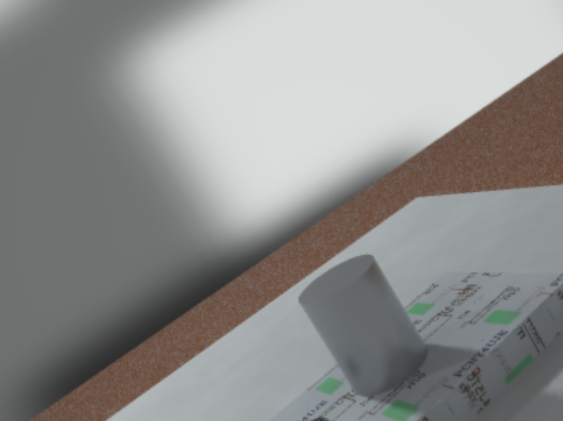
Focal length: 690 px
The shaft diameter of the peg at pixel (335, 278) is 33 mm.
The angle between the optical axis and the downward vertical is 81°.
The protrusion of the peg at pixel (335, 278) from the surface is 41 mm.
